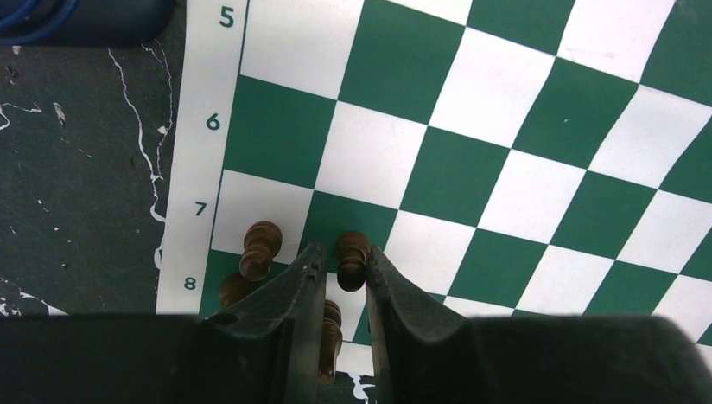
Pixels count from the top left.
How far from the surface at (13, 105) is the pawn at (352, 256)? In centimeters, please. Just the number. 13.7
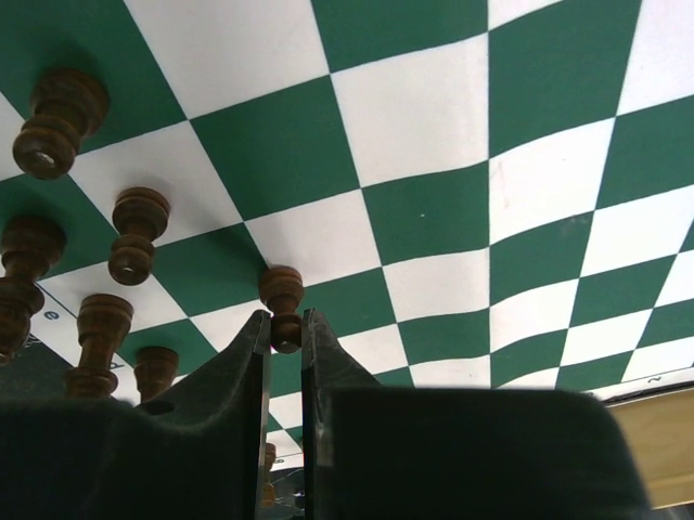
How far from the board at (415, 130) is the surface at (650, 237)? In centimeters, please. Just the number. 10.8
